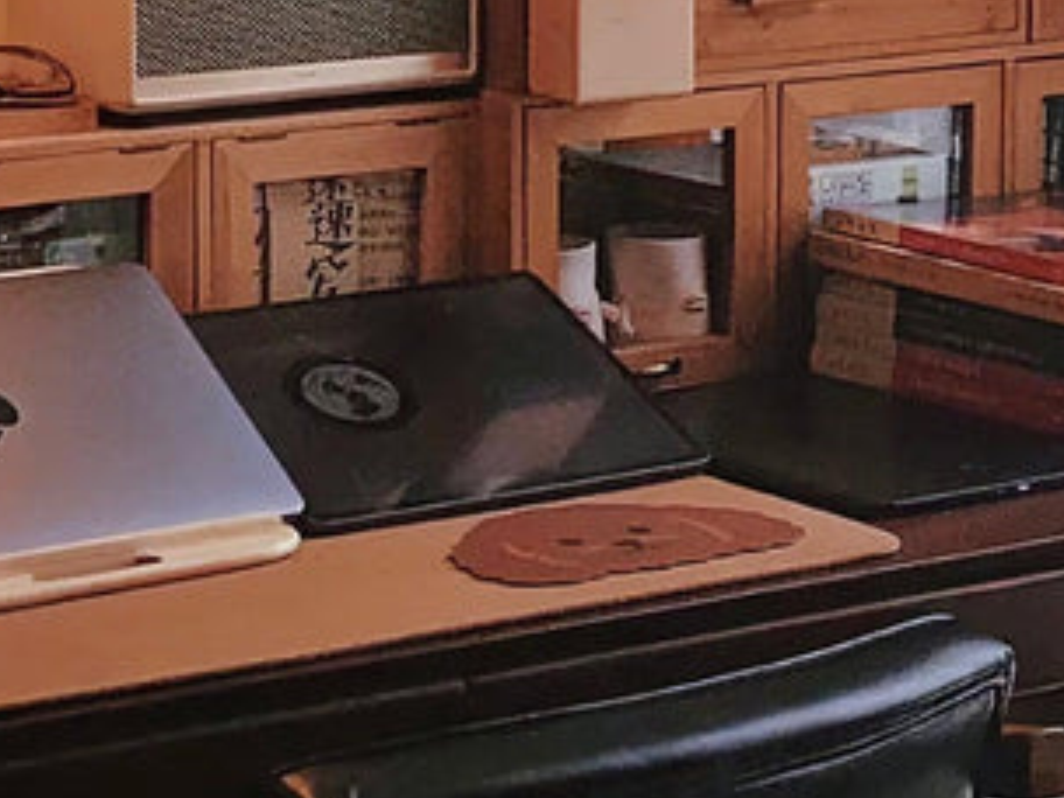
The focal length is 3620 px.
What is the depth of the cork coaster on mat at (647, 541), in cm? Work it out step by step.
Endpoints: (449, 561), (803, 528)
Real span ≈ 23.0 cm
Span in the image = √((803 − 449)² + (561 − 528)²) = 356 px
Distance = focal length × real span ÷ span in the image = 3620 × 23.0 ÷ 356 = 233.9 cm
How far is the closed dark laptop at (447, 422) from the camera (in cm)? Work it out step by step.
Endpoints: (193, 322), (701, 464)
Real span ≈ 36.9 cm
Span in the image = √((701 − 193)² + (464 − 322)²) = 527 px
Distance = focal length × real span ÷ span in the image = 3620 × 36.9 ÷ 527 = 253.5 cm
